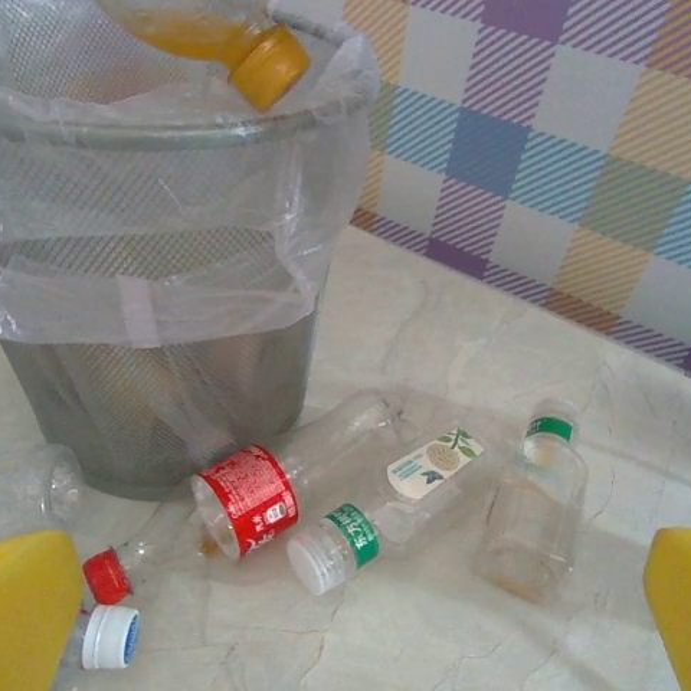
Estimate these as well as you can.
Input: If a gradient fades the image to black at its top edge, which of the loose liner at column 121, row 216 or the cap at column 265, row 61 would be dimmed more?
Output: the cap
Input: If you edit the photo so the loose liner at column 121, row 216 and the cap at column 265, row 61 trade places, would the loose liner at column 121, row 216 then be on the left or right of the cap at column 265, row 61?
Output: right
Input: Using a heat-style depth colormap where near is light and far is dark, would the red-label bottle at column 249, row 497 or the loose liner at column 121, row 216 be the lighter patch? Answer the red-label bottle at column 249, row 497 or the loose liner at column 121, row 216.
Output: the loose liner
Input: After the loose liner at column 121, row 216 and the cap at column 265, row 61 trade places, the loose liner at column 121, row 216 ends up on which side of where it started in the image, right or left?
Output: right
